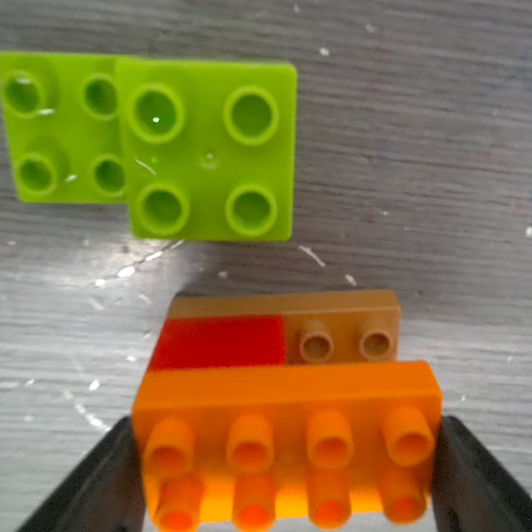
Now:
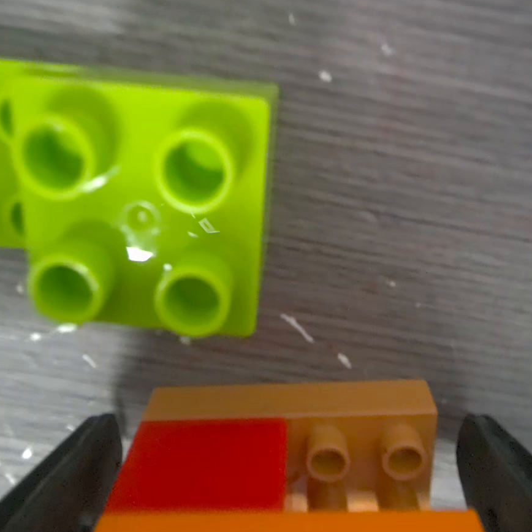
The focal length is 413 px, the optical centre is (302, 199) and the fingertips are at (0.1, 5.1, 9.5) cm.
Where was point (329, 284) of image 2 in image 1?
[335, 218]
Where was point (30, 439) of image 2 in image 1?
[97, 372]
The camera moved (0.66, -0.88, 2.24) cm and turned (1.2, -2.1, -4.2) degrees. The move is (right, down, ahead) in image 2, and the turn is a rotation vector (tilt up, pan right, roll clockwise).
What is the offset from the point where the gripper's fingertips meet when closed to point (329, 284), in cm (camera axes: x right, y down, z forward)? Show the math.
Match in image 1: (335, 218)
Lens distortion: small, but non-square pixels can throw off triangulation
Estimated depth ≈ 8.5 cm
Right of the camera ≈ 0.5 cm
Down from the camera ≈ 1.6 cm
From the fingertips = (right, down, depth) - fingertips = (0.5, 1.6, 8.5) - (0.1, 5.1, 9.5) = (0.4, -3.5, -1.0) cm
Between the fingers? no
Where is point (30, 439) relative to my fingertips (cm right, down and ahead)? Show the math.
Match in image 1: (97, 372)
Lens distortion: small
Corrected for the turn = (97, 372) rotated by (-1.2, 2.1, 4.2) degrees = (102, 364)
Shift in y = 364 - 439 = -75 px
Pixels from centre = 364 - 199 = 165 px
Depth = (focal length * move down - pixels from centre * move ahead) / shift = (413 * (-0.88) - 165 * 2.24) / (-75) = (-363.44 - 369.6) / (-75) = -733.04 / (-75) = 9.8 cm
Right of the camera ≈ -6.5 cm
Down from the camera ≈ 5.3 cm
From the fingertips = (right, down, depth) - fingertips = (-6.5, 5.3, 9.8) - (0.1, 5.1, 9.5) = (-6.6, 0.2, 0.3) cm
Between the fingers? no
